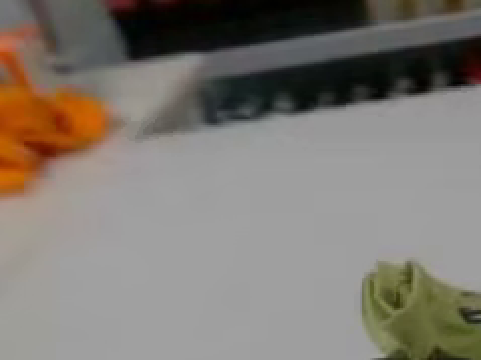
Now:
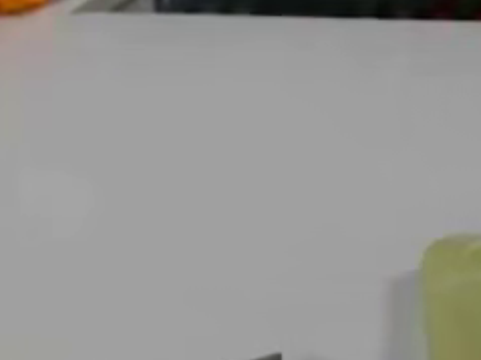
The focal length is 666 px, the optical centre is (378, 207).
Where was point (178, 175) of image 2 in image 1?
[247, 298]
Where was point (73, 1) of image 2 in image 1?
[127, 128]
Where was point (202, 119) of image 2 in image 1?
[261, 235]
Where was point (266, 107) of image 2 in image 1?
[319, 211]
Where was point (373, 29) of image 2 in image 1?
[408, 108]
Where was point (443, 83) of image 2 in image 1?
out of view
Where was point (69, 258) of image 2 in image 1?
out of view
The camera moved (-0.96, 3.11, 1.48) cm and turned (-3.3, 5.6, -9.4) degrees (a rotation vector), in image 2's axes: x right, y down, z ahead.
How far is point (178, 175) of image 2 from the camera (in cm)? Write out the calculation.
Match in image 1: (247, 298)
Lens distortion: small
Without the rotation = (247, 298) rotated by (3.3, -5.6, 9.4) degrees = (169, 233)
Disparity in y = 233 - 175 = 58 px
Pixels from centre = 233 - 207 = 26 px
Depth = (focal length * move down - pixels from centre * move ahead) / disparity = (666 * 3.11 - 26 * 1.48) / 58 = (2071.26 - 38.48) / 58 = 2032.78 / 58 = 35.0 cm
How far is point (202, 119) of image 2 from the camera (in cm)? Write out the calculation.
Match in image 1: (261, 235)
Lens distortion: small
Without the rotation = (261, 235) rotated by (3.3, -5.6, 9.4) degrees = (193, 172)
Disparity in y = 172 - 119 = 53 px
Pixels from centre = 172 - 207 = -35 px
Depth = (focal length * move down - pixels from centre * move ahead) / disparity = (666 * 3.11 - (-35) * 1.48) / 53 = (2071.26 - (-51.8)) / 53 = 2123.06 / 53 = 40.1 cm
